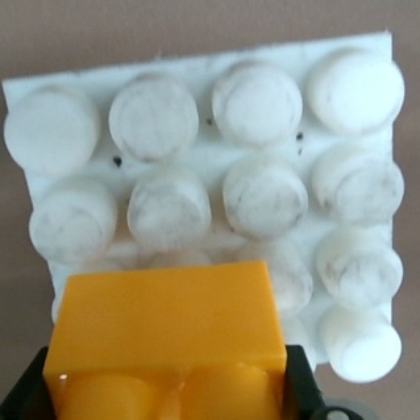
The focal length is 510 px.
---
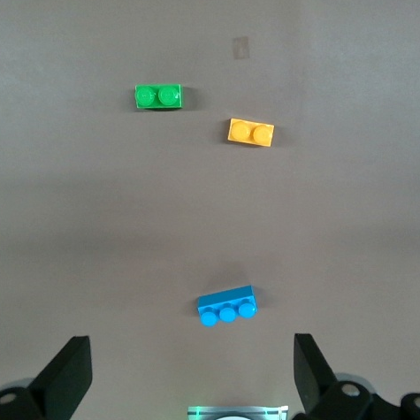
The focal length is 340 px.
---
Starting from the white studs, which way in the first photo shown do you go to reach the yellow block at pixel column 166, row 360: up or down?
Down.
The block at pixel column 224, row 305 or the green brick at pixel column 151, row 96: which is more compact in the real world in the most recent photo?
The green brick.
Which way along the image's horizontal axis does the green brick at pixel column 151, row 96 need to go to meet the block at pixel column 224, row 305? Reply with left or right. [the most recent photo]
Right.
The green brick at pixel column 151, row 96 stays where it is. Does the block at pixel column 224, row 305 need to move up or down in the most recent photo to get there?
Up.
